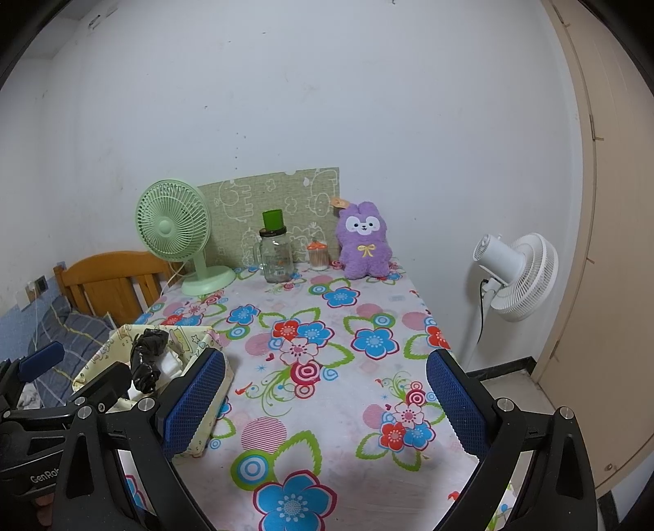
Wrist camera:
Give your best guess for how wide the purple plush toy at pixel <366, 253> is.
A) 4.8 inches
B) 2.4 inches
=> A
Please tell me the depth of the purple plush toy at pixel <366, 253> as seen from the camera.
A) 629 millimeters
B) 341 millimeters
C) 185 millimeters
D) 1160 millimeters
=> A
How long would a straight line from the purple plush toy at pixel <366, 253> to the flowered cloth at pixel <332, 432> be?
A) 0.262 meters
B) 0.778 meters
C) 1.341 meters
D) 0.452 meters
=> D
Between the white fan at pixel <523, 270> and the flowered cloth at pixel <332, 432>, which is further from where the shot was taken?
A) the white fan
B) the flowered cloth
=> A
